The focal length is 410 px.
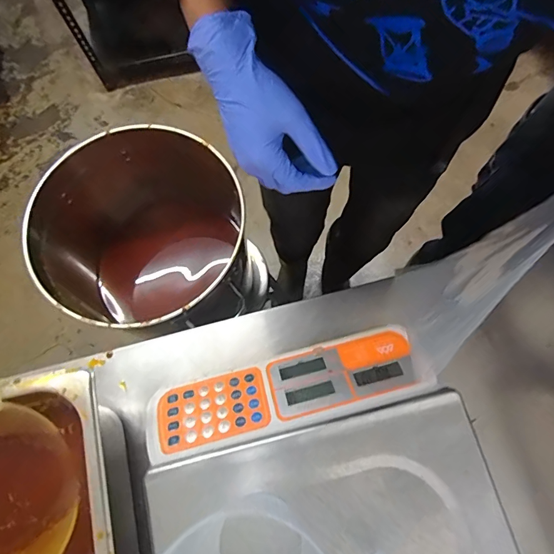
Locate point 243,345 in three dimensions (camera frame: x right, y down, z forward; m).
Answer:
(-0.044, 0.090, 0.534)

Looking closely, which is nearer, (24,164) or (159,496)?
(159,496)

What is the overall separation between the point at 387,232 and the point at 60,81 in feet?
5.342

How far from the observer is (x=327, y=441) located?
0.399 meters

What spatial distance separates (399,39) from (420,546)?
0.428 metres

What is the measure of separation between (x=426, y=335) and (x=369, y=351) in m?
0.085

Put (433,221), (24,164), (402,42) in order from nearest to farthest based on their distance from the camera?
(402,42), (433,221), (24,164)

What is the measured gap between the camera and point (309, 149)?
0.374 m

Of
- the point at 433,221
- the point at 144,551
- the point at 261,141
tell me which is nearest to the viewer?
the point at 261,141

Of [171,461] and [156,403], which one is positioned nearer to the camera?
[171,461]

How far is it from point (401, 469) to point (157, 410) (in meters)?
0.268

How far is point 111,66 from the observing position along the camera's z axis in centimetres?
165.8

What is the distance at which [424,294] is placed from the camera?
0.539 m

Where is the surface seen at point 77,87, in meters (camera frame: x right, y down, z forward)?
(-0.838, -0.796, 1.712)

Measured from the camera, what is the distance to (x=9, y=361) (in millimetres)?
1393

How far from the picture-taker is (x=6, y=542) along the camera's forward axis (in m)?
0.391

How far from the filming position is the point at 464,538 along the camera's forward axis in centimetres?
37.2

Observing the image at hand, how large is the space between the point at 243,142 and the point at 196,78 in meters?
1.537

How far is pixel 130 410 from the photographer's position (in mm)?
525

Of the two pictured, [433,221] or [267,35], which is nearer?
[267,35]

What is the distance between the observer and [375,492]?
15.10 inches

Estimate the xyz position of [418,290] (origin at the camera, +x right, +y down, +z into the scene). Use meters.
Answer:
(0.190, 0.018, 0.546)

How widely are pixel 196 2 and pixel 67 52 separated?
1865mm
